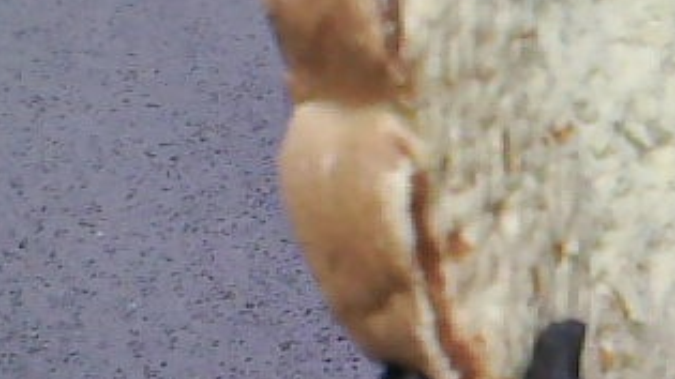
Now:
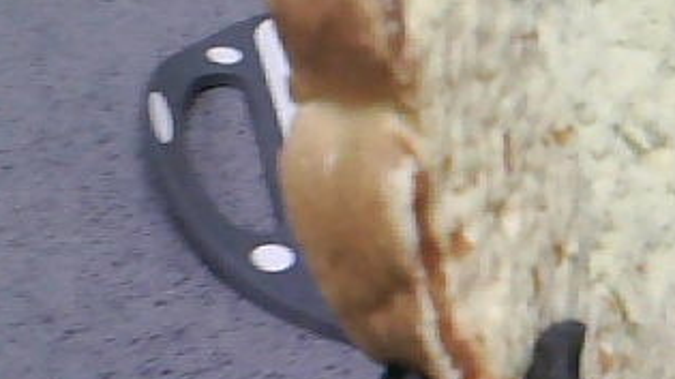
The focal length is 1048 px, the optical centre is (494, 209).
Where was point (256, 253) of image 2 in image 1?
hidden
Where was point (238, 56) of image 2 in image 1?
hidden
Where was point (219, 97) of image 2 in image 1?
hidden
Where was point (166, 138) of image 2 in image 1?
hidden
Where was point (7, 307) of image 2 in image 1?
[188, 287]
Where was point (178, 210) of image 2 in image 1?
hidden
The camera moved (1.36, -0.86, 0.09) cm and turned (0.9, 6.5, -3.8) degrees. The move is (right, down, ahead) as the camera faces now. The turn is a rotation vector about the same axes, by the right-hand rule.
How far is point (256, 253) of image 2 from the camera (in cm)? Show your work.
In image 1: hidden, so can't triangulate
Estimated depth ≈ 40.4 cm
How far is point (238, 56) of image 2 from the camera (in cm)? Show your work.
In image 1: hidden, so can't triangulate
Estimated depth ≈ 51.2 cm
